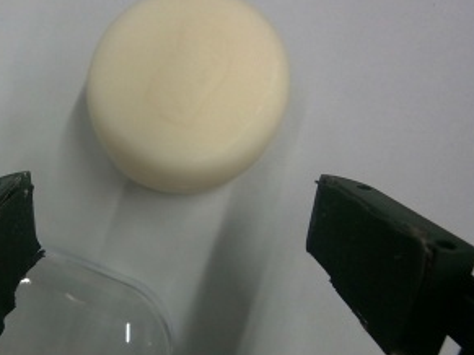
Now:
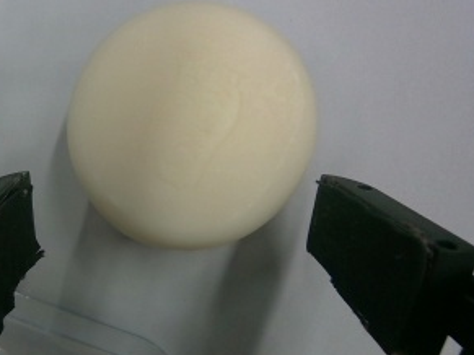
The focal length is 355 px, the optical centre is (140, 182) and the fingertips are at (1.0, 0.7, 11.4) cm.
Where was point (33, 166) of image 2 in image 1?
[54, 125]
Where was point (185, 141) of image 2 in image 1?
[183, 89]
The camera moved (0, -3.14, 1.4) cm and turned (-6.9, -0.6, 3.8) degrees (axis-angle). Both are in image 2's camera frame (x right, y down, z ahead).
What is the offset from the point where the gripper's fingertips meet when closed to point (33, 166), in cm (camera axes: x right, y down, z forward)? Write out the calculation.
In image 1: (54, 125)
Lens distortion: small
With the camera's turn undone = (54, 125) rotated by (6.9, 0.6, -3.8) degrees = (51, 86)
Disparity in y = 86 − 166 = -80 px
Pixels from centre = 86 − 182 = -96 px
Depth = (focal length × move down − pixels from centre × move ahead) / disparity = (355 × (-3.14) − (-96) × 1.4) / (-80) = (-1114.7 − (-134.4)) / (-80) = -980.3 / (-80) = 12.3 cm
Right of the camera = (x − centre x) × depth / focal length = (33 − 140) × 12.3 / 355 = -3.7 cm
Down from the camera = (y − centre y) × depth / focal length = (166 − 182) × 12.3 / 355 = -0.6 cm
From the fingertips = (right, down, depth) − fingertips = (-3.7, -0.6, 12.3) − (1.0, 0.7, 11.4) = (-4.7, -1.3, 0.9) cm
If I closed now, would that point be between the fingertips? maybe
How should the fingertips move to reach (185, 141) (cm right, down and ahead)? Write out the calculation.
In image 1: (183, 89)
Lens distortion: small
With the camera's turn undone = (183, 89) rotated by (6.9, 0.6, -3.8) degrees = (181, 39)
Disparity in y = 39 − 141 = -102 px
Pixels from centre = 39 − 182 = -143 px
Depth = (focal length × move down − pixels from centre × move ahead) / disparity = (355 × (-3.14) − (-143) × 1.4) / (-102) = (-1114.7 − (-200.2)) / (-102) = -914.5 / (-102) = 9.0 cm
Right of the camera = (x − centre x) × depth / focal length = (185 − 140) × 9.0 / 355 = 1.1 cm
Down from the camera = (y − centre y) × depth / focal length = (141 − 182) × 9.0 / 355 = -1.0 cm
From the fingertips = (right, down, depth) − fingertips = (1.1, -1.0, 9.0) − (1.0, 0.7, 11.4) = (0.1, -1.7, -2.4) cm
If I closed now, would that point be between the fingertips? no
